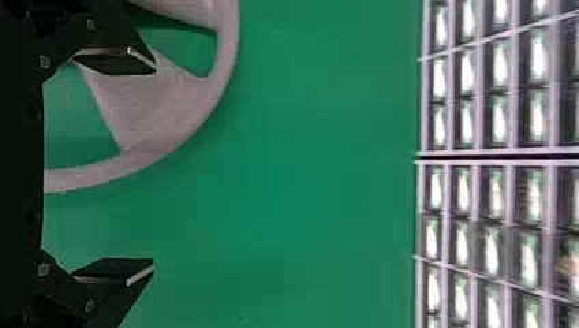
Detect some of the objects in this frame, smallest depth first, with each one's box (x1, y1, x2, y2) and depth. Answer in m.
- gray plastic wheel: [44, 0, 239, 193]; 0.306 m
- gray compartment grid tray: [415, 160, 579, 328]; 0.352 m
- gray compartment grid tray: [418, 0, 579, 156]; 0.357 m

